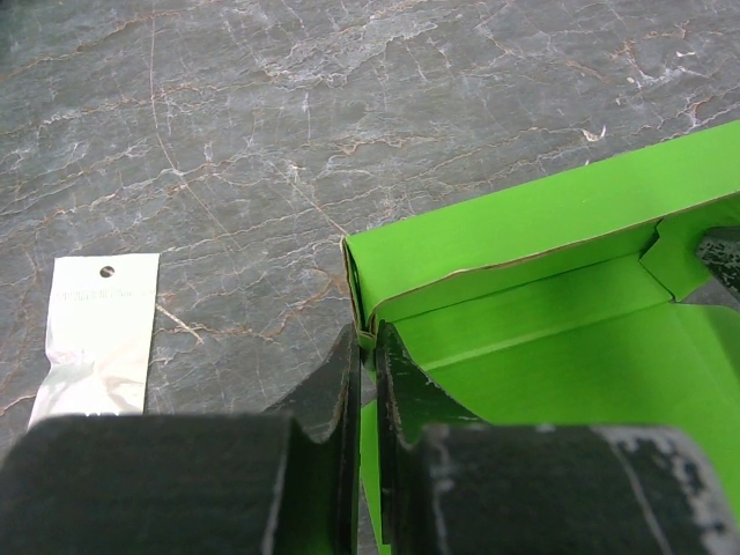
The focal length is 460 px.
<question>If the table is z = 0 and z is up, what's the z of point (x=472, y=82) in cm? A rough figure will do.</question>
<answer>~0 centimeters</answer>
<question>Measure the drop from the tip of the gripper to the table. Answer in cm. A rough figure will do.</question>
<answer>~4 centimeters</answer>
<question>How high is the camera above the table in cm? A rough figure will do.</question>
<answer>~18 centimeters</answer>
